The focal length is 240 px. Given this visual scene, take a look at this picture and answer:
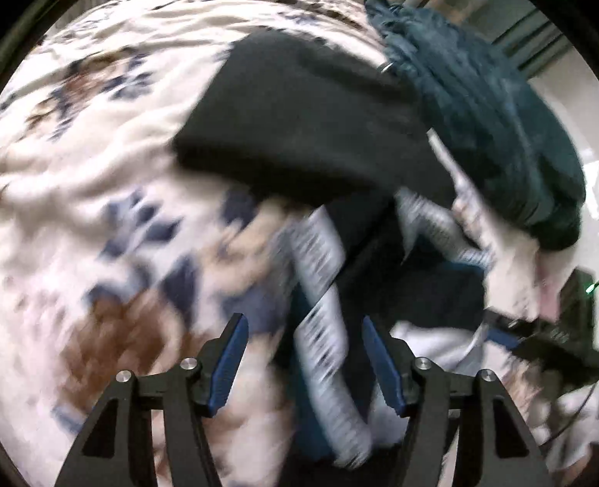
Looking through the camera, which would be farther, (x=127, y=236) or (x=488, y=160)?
(x=488, y=160)

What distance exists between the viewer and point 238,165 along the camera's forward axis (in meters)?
0.17

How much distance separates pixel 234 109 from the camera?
170mm

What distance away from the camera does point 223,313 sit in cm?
14.6

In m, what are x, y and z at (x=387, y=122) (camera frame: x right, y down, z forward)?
(0.110, -0.153, 0.256)

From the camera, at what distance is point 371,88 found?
0.882 ft

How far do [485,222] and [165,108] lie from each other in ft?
1.68

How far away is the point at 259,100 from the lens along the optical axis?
183 mm

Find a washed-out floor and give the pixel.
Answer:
(595,177)

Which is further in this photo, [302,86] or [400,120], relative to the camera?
[400,120]

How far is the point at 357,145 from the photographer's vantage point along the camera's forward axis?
0.694 ft

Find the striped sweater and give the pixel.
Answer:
(321, 301)

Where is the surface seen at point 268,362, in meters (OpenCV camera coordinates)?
(-0.022, 0.081, 0.147)

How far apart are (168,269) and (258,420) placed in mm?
119

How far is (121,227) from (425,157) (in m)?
0.33

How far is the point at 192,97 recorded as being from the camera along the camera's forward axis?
0.598 feet

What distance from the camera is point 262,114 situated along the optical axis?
7.03 inches

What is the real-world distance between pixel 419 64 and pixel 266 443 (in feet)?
2.18

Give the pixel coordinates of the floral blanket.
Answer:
(90, 224)

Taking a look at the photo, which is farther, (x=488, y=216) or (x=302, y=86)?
(x=488, y=216)
